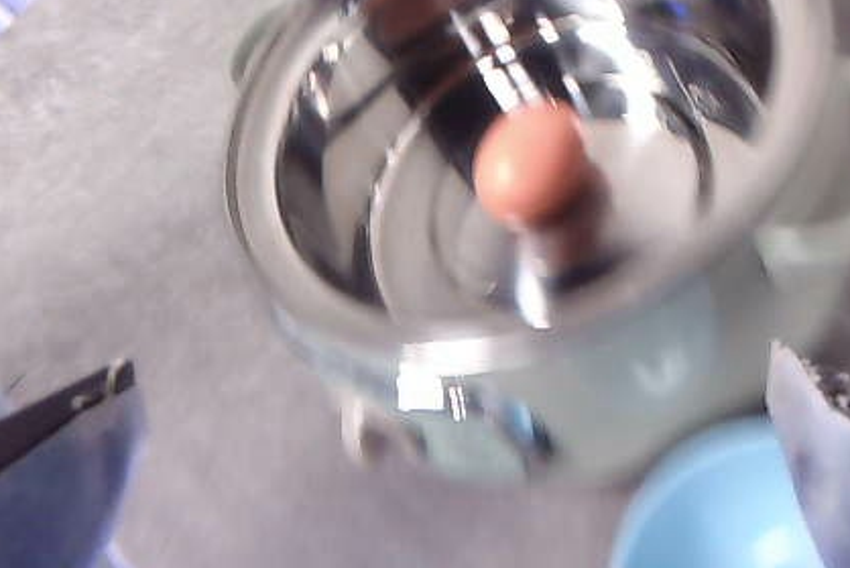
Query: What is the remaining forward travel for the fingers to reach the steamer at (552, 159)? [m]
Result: roughly 0.247m
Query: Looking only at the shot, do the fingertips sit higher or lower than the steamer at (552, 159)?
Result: lower
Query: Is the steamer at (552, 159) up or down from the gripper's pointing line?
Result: down
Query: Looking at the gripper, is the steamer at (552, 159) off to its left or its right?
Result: right
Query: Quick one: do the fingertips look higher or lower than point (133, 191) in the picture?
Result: lower
